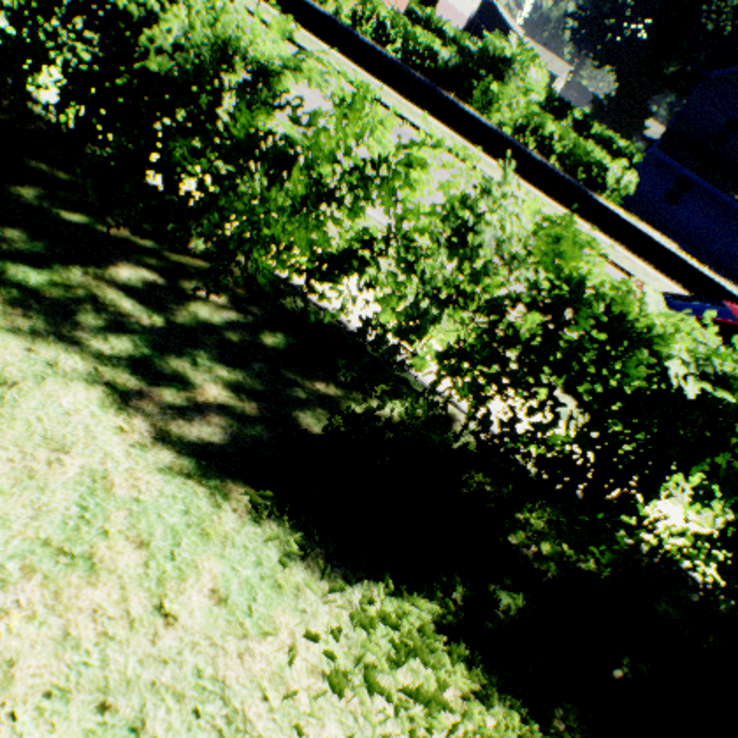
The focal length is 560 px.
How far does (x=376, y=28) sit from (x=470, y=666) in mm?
20971

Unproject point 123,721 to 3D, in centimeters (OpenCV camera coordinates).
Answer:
(-94, 135, 199)

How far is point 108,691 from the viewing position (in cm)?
205

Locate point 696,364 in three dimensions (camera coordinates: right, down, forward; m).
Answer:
(1.95, -0.01, 3.37)

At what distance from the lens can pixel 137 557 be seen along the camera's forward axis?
2.56m

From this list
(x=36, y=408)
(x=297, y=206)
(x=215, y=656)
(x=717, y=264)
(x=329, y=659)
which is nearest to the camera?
(x=215, y=656)

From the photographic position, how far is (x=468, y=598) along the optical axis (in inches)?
132

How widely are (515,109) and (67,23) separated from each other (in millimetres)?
17071

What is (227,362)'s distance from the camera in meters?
4.08

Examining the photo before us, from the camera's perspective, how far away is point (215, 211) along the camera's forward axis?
4666 mm

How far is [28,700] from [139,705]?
39 cm

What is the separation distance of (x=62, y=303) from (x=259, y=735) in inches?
115

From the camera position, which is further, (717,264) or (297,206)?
(717,264)

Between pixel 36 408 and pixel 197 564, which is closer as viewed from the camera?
pixel 197 564

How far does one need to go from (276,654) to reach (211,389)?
73.0 inches

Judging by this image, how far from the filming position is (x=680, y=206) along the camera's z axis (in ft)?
114

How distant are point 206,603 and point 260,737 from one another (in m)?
0.64

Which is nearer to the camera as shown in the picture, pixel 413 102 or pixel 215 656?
pixel 215 656

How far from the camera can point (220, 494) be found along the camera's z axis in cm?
309

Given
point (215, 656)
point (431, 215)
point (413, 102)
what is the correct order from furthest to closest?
point (413, 102) > point (431, 215) > point (215, 656)

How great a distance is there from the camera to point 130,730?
6.50ft

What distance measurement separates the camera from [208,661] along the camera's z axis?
2316 mm

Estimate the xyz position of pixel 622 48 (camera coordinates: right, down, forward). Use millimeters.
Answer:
(30419, -37704, 72947)
